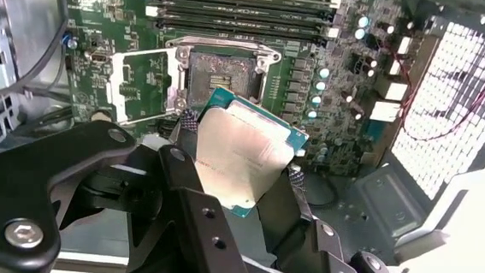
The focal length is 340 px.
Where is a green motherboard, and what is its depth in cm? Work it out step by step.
Location: (284, 43)
Opposite edges: (69, 77), (376, 77)
Size in pixels = 376 - 69 = 307 px
Physical size ≈ 28.4 cm
Distance = focal length × physical size / size in pixels = 340 × 28.4 / 307 = 31.5 cm
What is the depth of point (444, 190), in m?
0.226
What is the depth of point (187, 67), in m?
0.307
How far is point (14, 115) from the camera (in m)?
0.348
